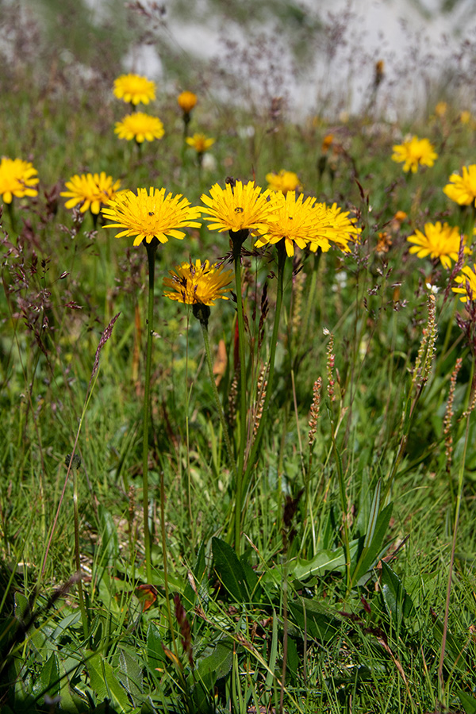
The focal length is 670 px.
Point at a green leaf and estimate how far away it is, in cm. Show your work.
Location: (374, 543)
Edge pixels: (357, 583), (390, 503)
Size in the image = √((390 − 357)² + (583 − 503)²) = 87 px
True size ≈ 3.5 cm
Depth = focal length × true size ÷ size in the image = 670 × 3.5 ÷ 87 = 27.0 cm
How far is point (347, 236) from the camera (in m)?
0.299
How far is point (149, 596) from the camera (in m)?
0.274
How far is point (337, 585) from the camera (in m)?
0.283
